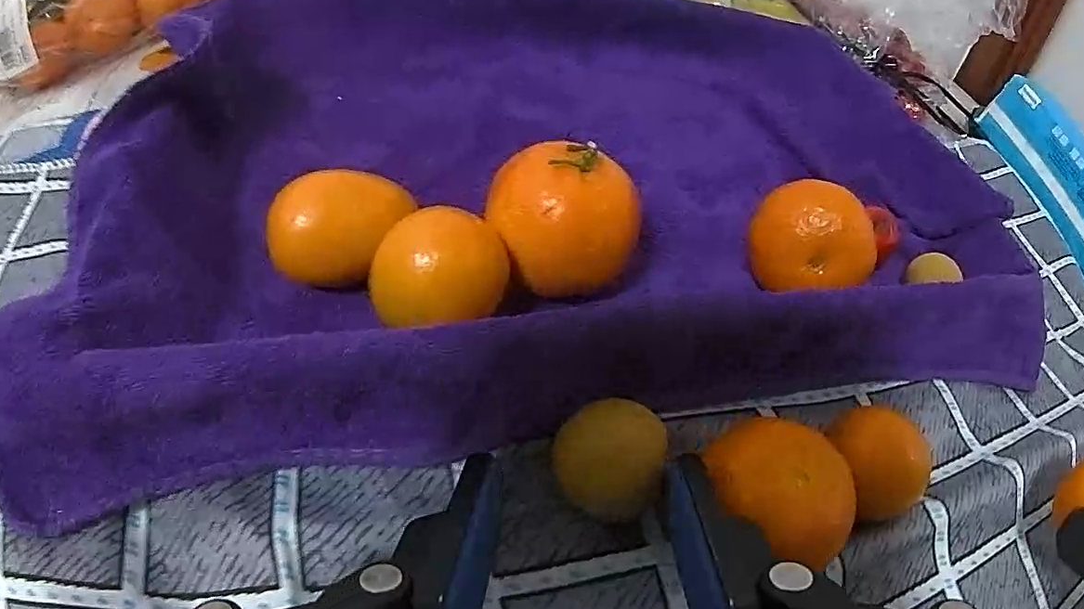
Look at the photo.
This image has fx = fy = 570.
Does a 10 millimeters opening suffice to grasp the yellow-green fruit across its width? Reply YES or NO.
NO.
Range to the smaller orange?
About 130 millimeters.
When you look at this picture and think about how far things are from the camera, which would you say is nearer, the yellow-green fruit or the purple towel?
The yellow-green fruit.
